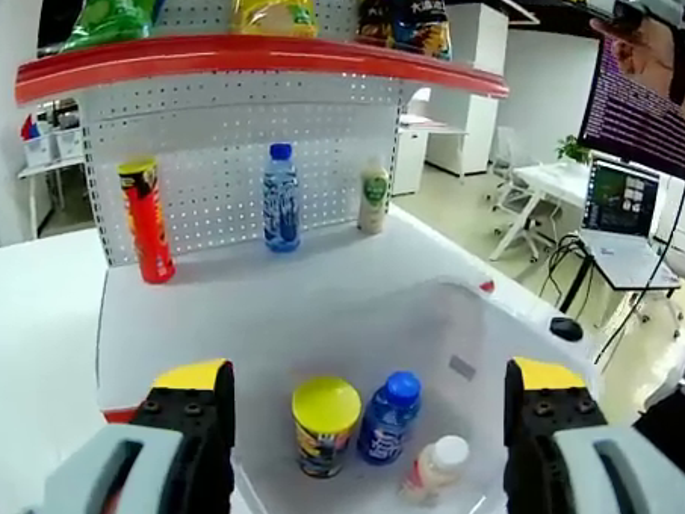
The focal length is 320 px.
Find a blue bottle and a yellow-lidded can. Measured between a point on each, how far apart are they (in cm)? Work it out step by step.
Blue bottle: pixel (283, 238), depth ≈ 59.6 cm
Yellow-lidded can: pixel (325, 402), depth ≈ 28.2 cm
Gap in the image plane ≈ 18.7 cm
Depth gap = 59.6 − 28.2 = 31.4 cm
Distance = √(gap in the image plane² + depth gap²) = √(18.7² + 31.4²) = 36.5 cm
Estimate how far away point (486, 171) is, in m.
4.825
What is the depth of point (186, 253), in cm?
56.8
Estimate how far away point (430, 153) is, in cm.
471.7
